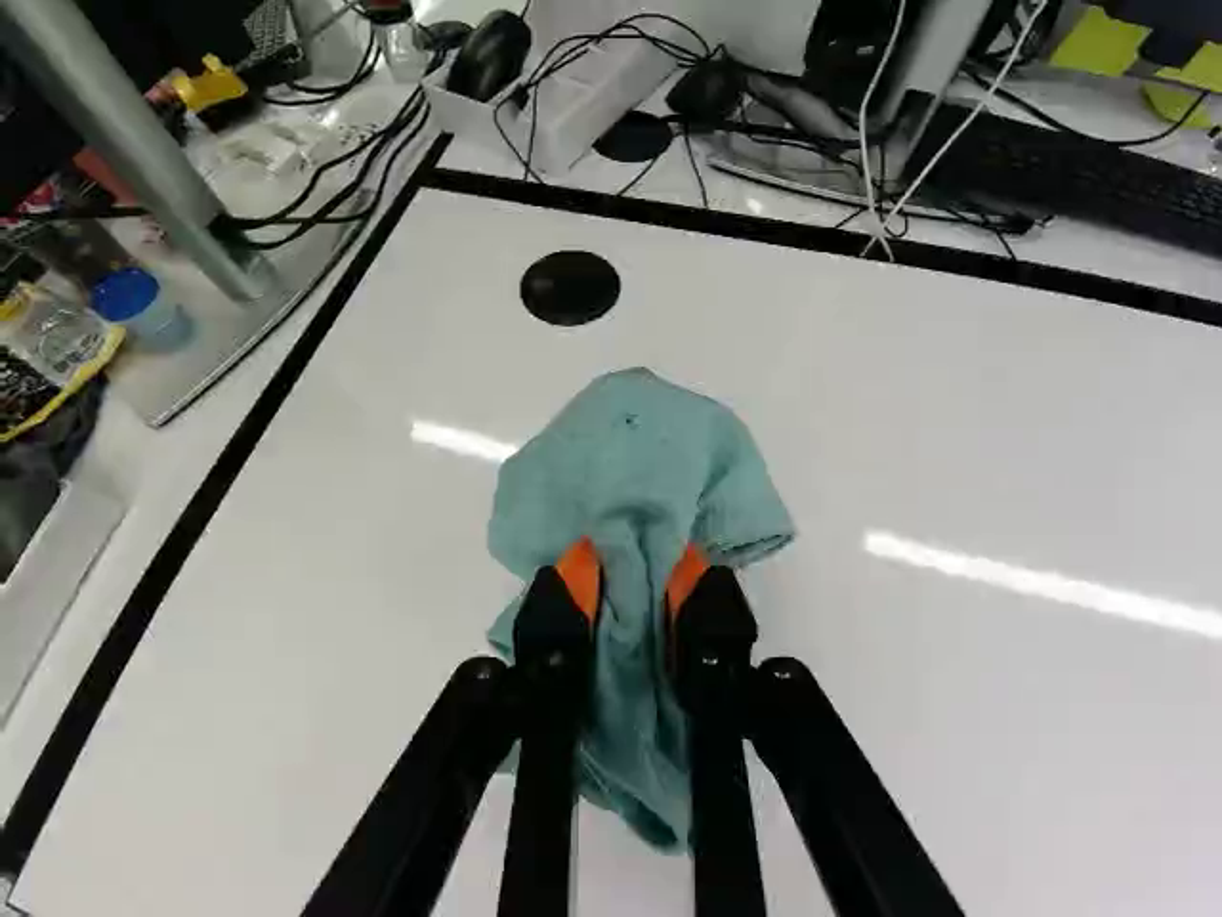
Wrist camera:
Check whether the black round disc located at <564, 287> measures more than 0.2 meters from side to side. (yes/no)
no
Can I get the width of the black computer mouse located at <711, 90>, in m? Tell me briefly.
Best guess: 0.059 meters.
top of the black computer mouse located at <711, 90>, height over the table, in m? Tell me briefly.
Its top is 0.042 meters up.
